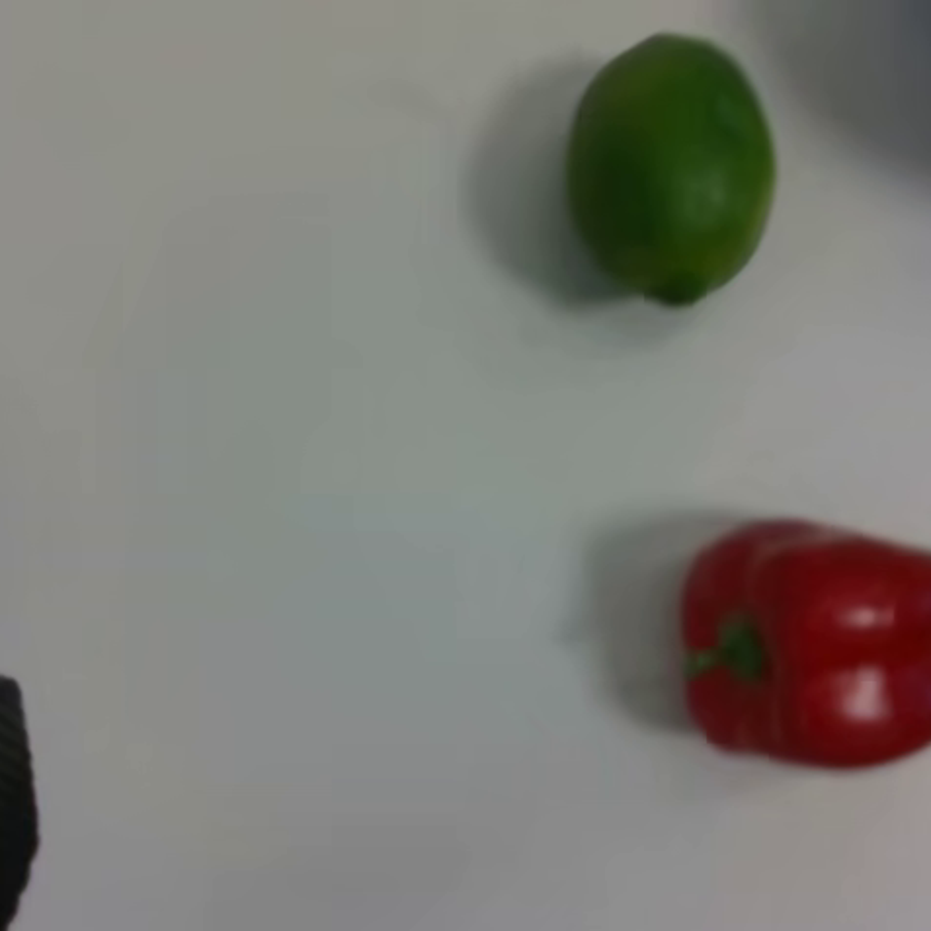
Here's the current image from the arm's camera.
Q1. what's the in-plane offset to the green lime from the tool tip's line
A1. right: 53 millimeters; up: 26 millimeters

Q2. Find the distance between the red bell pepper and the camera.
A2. 316 millimeters

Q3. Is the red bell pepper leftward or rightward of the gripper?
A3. right

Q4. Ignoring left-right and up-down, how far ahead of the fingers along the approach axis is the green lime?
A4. 227 millimeters

